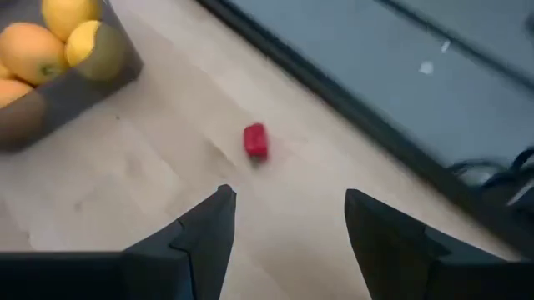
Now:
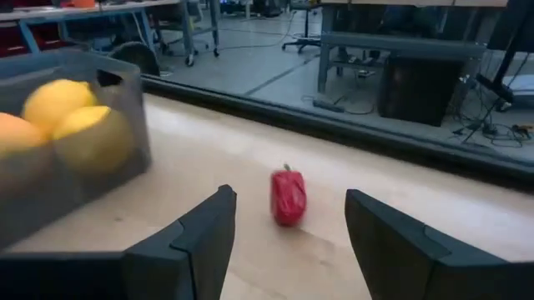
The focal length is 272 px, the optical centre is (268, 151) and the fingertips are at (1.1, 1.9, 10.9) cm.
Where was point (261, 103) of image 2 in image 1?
[252, 28]
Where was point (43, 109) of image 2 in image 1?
[56, 20]
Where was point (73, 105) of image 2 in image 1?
[76, 17]
